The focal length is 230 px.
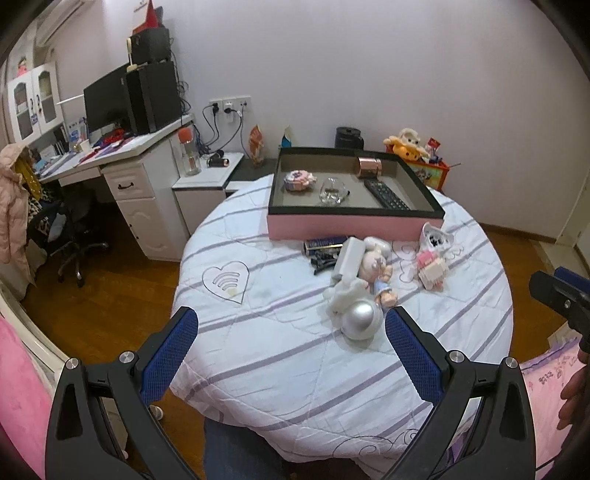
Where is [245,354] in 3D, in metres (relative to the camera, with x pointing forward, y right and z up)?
(0.217, -0.047, -0.118)

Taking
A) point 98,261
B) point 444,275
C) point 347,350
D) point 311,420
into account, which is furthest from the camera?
point 98,261

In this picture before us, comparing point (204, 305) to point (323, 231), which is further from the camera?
point (323, 231)

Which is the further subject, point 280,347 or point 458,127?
point 458,127

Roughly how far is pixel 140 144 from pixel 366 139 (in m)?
1.161

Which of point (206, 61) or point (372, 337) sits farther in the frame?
point (206, 61)

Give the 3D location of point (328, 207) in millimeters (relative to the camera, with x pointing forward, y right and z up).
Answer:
(305, 53, 49)

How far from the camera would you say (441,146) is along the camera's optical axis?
3.523 ft

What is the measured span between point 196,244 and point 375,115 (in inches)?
46.01

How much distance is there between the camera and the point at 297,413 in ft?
0.564

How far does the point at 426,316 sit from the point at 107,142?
158.2cm

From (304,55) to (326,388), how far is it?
1288mm

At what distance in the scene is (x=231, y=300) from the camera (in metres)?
0.266

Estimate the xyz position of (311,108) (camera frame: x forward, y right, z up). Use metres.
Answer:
(1.070, 0.114, 0.724)

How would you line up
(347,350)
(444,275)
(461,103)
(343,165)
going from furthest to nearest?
(461,103) → (343,165) → (444,275) → (347,350)

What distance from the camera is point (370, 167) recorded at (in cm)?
44.9

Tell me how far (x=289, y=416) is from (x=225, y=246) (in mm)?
247

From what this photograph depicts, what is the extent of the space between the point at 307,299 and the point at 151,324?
42.37 inches

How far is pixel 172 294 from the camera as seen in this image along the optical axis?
1.102m

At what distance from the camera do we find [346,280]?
0.242 metres

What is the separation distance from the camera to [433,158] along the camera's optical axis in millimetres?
1005

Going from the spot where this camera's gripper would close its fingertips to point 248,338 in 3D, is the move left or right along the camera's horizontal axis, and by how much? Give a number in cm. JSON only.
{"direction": "left", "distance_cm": 4.5}

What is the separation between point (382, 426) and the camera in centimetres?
15.2

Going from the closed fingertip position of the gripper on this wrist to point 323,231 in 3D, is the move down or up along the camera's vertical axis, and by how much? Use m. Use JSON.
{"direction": "up", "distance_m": 0.051}

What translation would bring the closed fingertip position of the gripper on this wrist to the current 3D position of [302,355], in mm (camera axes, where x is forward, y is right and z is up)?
(86, 13, -82)

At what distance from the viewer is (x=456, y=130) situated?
976 mm

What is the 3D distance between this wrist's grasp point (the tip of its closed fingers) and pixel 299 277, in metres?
0.163
